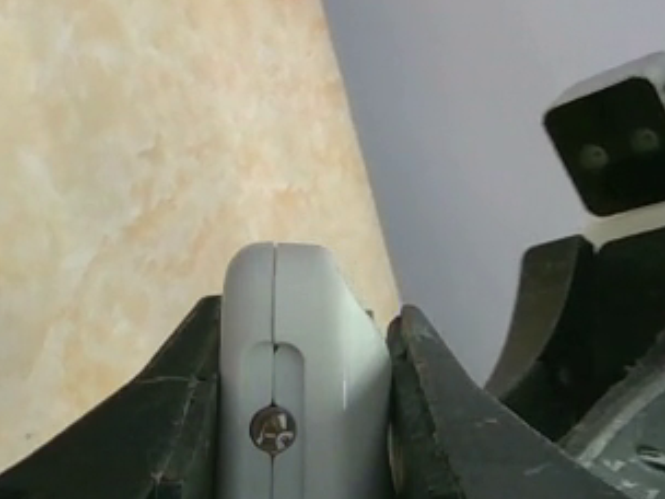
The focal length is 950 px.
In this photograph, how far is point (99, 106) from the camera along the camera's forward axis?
454mm

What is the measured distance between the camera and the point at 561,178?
0.760 m

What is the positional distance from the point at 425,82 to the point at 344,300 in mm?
692

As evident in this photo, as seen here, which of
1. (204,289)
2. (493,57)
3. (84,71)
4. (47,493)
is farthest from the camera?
(493,57)

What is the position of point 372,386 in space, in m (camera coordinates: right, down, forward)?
(0.004, 0.016, 0.110)

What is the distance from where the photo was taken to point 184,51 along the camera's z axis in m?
0.536

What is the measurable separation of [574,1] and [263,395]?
68.1cm

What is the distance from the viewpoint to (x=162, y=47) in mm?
517

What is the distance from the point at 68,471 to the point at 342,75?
2.447 ft

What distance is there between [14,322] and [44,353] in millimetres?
21

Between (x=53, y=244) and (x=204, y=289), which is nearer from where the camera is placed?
(x=53, y=244)

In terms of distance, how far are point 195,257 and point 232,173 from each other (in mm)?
74

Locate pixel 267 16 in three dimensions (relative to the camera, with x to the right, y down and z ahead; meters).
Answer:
(-0.046, -0.162, 0.648)

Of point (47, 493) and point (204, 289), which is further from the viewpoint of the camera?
point (204, 289)

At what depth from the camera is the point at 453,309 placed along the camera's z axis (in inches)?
32.34

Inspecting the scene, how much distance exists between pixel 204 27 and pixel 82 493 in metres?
0.512

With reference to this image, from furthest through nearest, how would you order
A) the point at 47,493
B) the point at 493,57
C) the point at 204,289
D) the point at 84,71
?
the point at 493,57
the point at 204,289
the point at 84,71
the point at 47,493

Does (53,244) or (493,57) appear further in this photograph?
(493,57)

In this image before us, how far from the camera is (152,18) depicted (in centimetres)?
50.9

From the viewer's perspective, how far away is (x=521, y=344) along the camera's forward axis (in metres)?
0.260

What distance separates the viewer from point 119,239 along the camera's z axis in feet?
1.476

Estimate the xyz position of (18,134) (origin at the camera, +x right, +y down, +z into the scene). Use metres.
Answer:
(-0.134, -0.049, 0.398)

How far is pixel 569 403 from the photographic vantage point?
0.822 ft
